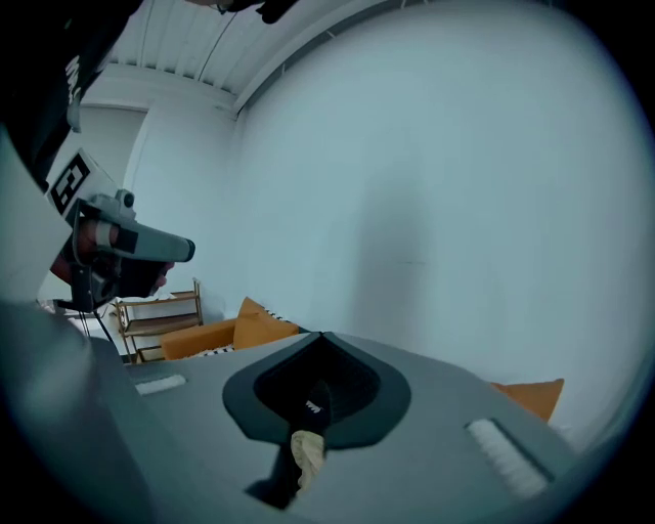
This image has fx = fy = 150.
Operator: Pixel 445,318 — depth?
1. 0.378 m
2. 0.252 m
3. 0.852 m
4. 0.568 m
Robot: 1. 0.378 m
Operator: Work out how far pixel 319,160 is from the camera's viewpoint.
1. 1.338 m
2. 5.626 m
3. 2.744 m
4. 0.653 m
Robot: 4. 0.653 m
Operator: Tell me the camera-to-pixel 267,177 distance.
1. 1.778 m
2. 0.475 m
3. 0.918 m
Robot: 3. 0.918 m
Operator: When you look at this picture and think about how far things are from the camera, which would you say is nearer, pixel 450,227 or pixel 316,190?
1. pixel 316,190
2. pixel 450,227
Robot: 2. pixel 450,227
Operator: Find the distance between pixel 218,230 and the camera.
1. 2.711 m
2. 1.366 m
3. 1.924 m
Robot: 2. 1.366 m
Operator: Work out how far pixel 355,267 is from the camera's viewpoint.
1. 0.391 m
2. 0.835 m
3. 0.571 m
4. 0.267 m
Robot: 3. 0.571 m
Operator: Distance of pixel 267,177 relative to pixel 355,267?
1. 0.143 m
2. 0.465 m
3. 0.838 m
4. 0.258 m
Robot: 3. 0.838 m
